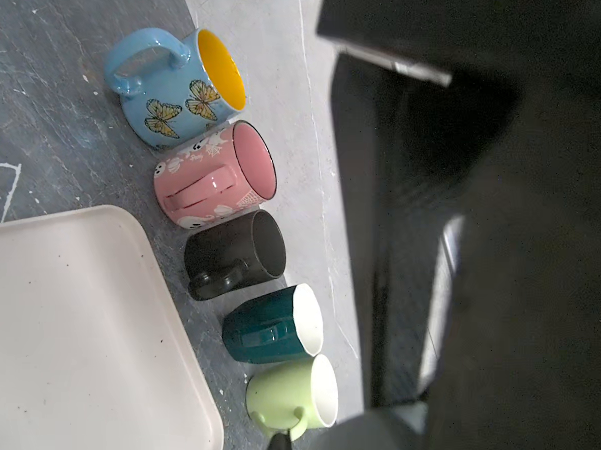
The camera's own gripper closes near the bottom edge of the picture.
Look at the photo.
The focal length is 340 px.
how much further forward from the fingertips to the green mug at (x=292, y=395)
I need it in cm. About 23.4 cm.
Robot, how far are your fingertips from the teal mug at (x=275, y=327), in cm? About 29.8 cm.
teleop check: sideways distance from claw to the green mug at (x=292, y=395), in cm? 1.7 cm left.
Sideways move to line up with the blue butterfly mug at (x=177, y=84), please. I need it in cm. 12.8 cm left.
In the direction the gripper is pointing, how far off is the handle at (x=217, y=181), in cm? About 26.4 cm.
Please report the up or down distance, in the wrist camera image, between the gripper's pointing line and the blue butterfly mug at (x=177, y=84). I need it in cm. 7.4 cm up.
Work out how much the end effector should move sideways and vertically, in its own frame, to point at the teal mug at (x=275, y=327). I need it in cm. 3.5 cm left, then 15.9 cm down.
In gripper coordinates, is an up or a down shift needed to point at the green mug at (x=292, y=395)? Down.
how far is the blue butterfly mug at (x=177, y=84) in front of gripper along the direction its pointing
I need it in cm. About 31.9 cm.
